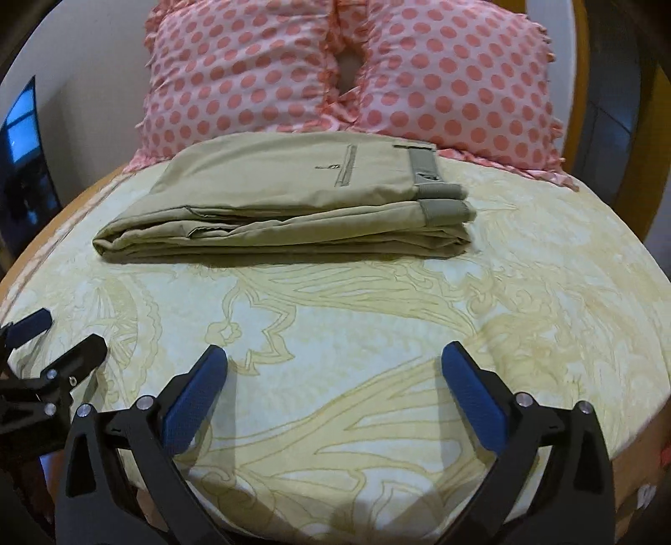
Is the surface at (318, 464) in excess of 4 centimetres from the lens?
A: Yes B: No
A: Yes
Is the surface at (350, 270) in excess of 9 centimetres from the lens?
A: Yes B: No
A: Yes
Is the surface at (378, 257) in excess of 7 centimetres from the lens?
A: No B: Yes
B: Yes
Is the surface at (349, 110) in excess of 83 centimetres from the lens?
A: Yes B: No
B: No
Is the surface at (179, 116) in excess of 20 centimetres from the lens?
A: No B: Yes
B: Yes
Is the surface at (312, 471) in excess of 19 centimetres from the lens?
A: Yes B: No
B: No
